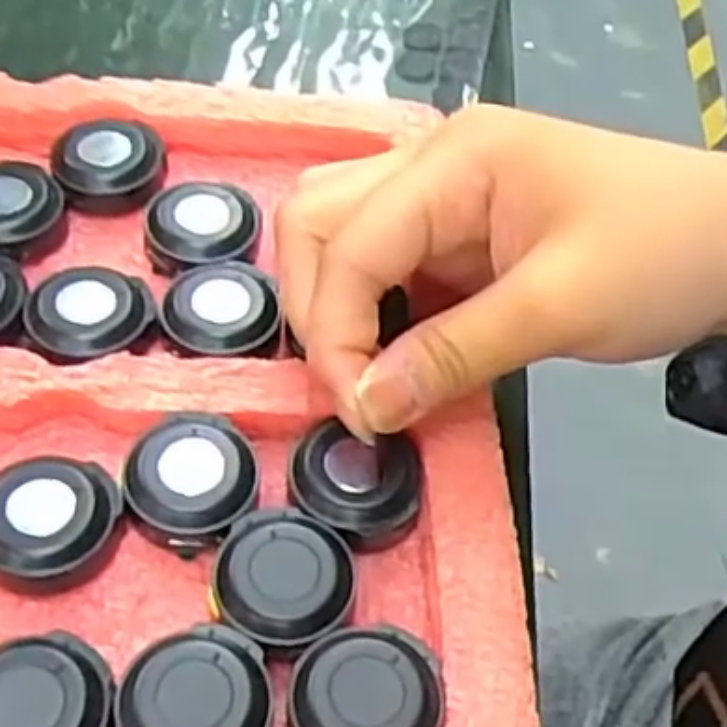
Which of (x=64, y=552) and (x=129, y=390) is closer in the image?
(x=64, y=552)

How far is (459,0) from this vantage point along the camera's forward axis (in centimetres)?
38.4

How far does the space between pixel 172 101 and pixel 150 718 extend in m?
0.18

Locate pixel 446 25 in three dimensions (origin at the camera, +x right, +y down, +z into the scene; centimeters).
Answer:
(2.9, -11.8, 37.8)

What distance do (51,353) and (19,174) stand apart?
61 millimetres

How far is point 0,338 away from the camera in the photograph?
252 mm

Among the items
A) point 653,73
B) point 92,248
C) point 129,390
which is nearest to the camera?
point 129,390

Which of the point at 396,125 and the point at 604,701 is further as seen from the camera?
the point at 604,701

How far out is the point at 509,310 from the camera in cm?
21.6

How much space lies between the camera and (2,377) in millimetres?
240

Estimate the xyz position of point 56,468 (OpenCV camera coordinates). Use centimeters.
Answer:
(-6.5, 2.2, 22.5)

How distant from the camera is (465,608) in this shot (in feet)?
0.71

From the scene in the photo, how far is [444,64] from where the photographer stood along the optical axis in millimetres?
365

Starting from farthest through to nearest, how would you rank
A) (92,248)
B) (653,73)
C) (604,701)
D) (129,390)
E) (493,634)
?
(653,73) > (604,701) > (92,248) > (129,390) > (493,634)

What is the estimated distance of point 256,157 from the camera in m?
0.31

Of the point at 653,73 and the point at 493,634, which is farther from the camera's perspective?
the point at 653,73

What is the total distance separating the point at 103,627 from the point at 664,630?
0.938ft

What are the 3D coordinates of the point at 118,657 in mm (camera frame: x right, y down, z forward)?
(-50, 60, 215)

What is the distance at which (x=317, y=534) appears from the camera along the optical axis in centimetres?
22.3

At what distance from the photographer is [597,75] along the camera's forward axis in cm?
168.6

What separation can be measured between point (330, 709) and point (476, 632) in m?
0.03

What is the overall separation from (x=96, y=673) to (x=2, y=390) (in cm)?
7.2
